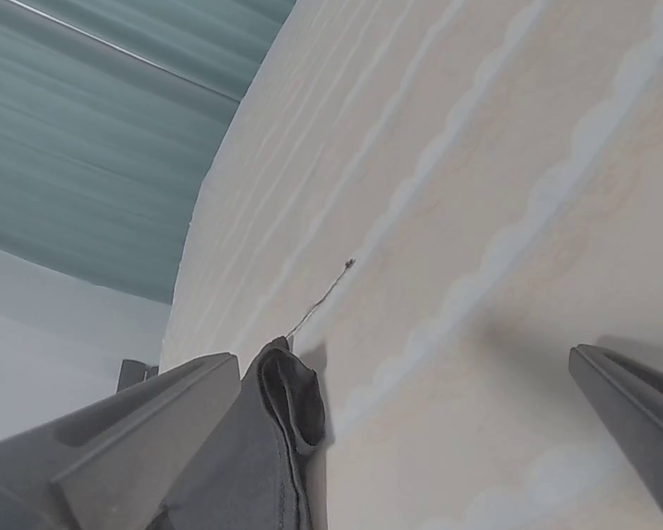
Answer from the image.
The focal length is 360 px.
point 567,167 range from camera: 110 mm
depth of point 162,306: 2569 mm
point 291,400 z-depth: 213 mm
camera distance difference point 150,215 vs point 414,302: 1887 mm
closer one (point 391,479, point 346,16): Point 391,479
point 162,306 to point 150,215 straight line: 776 mm
